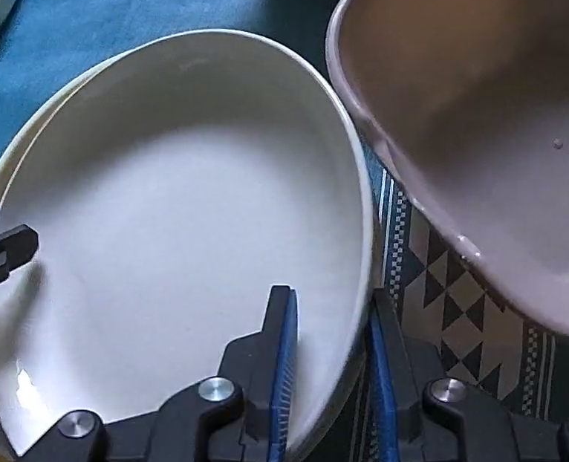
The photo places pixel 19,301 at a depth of 6.9 in.
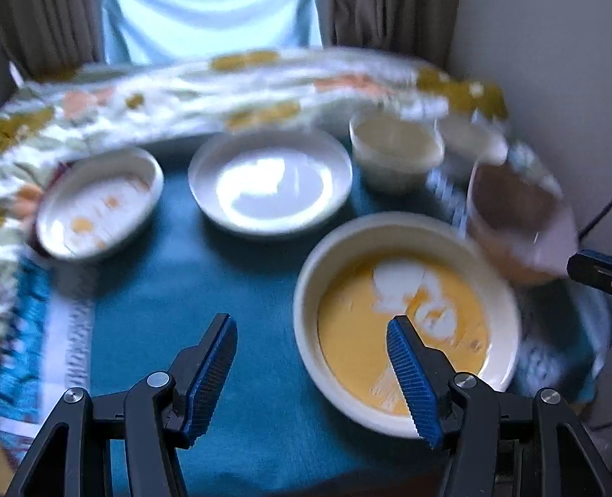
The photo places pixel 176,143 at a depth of 14.6 in.
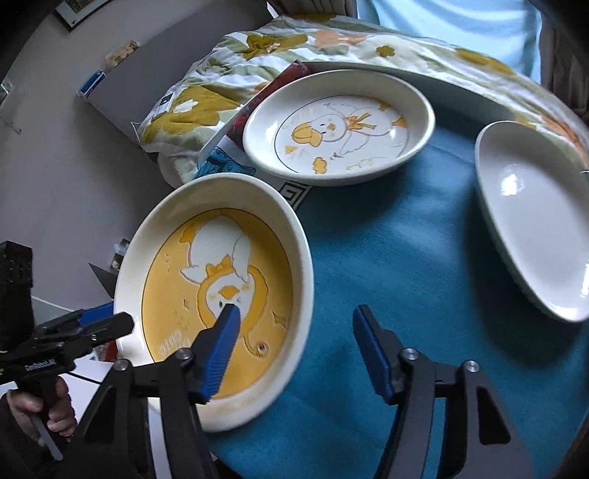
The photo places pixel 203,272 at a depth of 6.9 in.
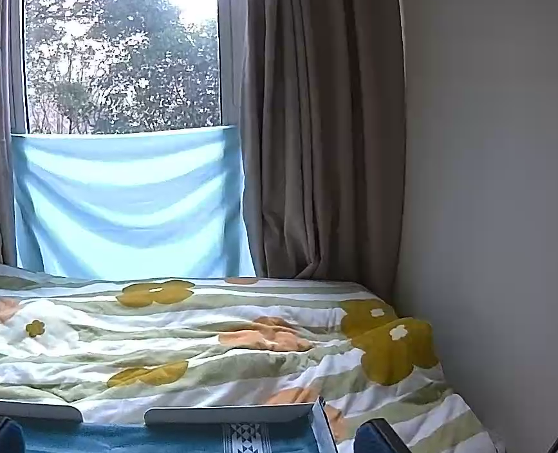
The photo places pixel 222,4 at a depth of 61.1 in.
